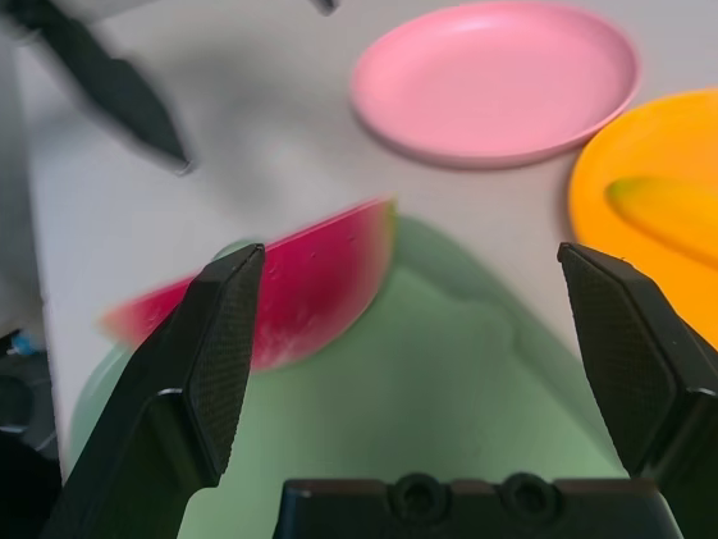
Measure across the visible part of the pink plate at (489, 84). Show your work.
Physical span ≈ 18.8 cm
Endpoints: (352, 100), (638, 68)
Span in pixels = sqrt((638 - 352)^2 + (100 - 68)^2) = 288 px
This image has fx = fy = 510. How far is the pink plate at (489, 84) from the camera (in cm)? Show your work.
Distance = focal length * physical span / span in pixels = 510 * 18.8 / 288 = 33.3 cm
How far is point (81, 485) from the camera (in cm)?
6.4
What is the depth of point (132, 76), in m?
0.189
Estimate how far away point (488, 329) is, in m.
0.236
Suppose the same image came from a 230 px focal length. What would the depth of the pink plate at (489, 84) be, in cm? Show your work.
Distance = focal length * physical span / span in pixels = 230 * 18.8 / 288 = 15.0 cm
